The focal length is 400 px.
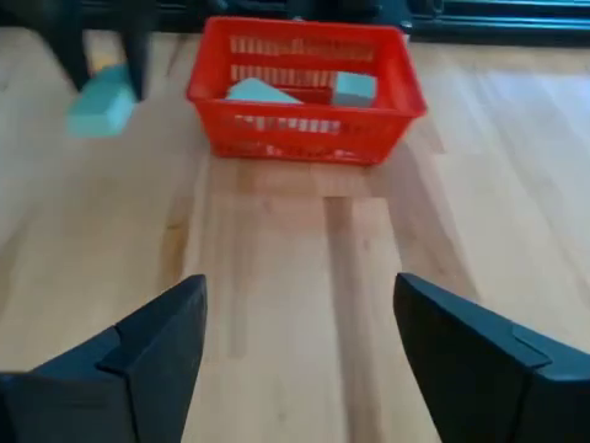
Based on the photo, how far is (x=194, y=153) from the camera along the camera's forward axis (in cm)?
29.7

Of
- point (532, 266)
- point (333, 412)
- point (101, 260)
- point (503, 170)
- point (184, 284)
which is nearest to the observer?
point (184, 284)

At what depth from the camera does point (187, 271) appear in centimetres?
23.4

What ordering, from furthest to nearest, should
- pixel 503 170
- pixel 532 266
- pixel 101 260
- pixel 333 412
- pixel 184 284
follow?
pixel 503 170 → pixel 532 266 → pixel 101 260 → pixel 333 412 → pixel 184 284

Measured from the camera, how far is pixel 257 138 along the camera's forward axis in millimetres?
274

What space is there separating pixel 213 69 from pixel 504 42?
0.33 metres

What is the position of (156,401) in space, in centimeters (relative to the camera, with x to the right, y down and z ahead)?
(-2.5, 3.2, 6.9)

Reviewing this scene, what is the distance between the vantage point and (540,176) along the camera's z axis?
0.32 meters

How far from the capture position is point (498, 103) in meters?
0.37

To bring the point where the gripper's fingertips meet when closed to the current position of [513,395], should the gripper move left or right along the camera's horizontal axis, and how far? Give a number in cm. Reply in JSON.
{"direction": "right", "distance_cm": 3.1}

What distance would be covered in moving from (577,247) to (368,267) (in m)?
0.14

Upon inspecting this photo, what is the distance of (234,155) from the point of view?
0.952 feet

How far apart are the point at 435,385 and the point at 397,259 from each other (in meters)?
0.17

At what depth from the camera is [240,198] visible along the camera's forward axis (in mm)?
274

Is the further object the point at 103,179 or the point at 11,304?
the point at 103,179

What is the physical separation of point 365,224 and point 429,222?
0.04 metres

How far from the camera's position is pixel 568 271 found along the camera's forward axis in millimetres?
263

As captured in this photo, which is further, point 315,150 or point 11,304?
point 315,150

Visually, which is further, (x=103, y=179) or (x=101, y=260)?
(x=103, y=179)

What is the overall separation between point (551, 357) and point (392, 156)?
0.26 meters

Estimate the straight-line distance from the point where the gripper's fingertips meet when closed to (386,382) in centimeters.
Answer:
12.5

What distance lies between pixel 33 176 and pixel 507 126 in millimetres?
379

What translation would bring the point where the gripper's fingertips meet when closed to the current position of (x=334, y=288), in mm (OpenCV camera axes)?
(20, 21, 128)

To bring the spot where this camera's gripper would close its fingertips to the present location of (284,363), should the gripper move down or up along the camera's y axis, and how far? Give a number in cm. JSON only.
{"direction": "down", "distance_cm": 5.5}

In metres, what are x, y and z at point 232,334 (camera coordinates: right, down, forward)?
(-0.034, 0.061, 0.214)

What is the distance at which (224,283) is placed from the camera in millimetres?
232

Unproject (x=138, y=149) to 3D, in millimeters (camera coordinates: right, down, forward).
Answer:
(-119, -55, 294)
